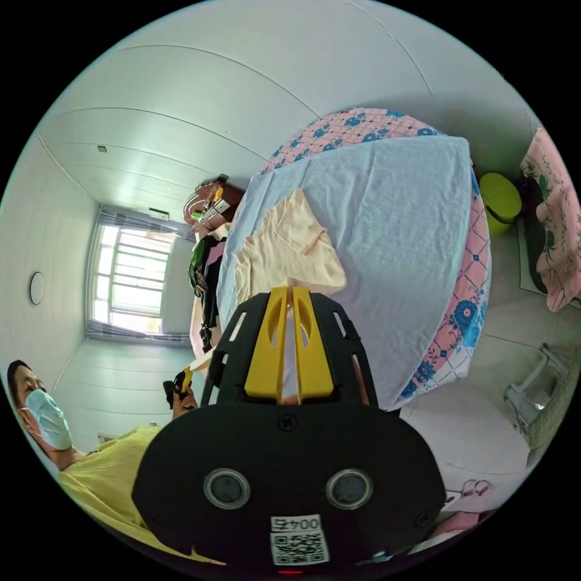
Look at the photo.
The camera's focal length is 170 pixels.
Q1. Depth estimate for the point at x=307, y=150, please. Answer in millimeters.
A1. The point at x=307, y=150 sits about 610mm away.

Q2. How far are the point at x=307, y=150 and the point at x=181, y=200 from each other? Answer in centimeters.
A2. Around 208.3cm, point to point.

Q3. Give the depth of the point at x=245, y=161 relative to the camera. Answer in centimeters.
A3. 104.1cm or so.

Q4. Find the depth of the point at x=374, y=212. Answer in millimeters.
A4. 374mm or so.

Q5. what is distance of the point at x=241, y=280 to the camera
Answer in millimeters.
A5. Close to 848mm.

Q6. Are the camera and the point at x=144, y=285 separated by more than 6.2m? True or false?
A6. false

